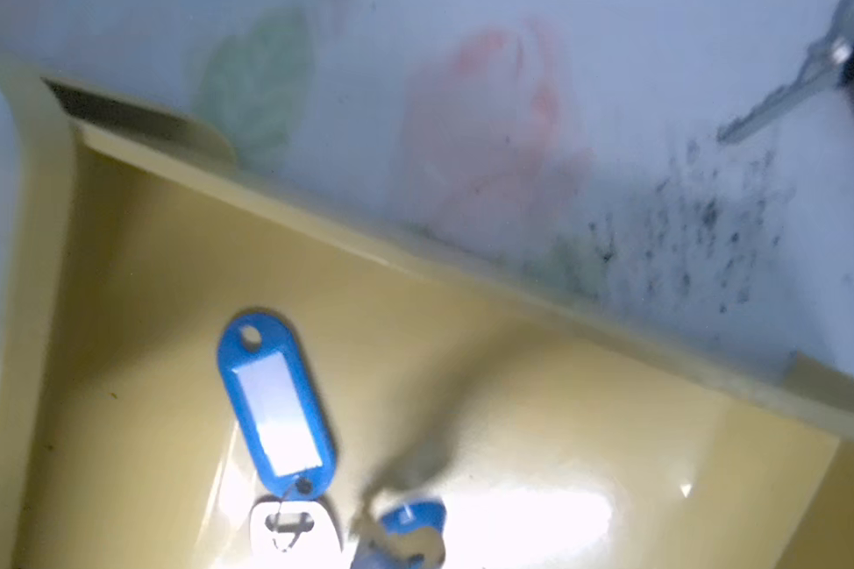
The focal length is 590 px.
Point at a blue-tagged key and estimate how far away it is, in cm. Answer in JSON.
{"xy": [269, 387], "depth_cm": 15.4}
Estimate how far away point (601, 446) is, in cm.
14.3
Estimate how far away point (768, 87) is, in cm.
12.3
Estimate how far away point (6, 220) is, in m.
0.084
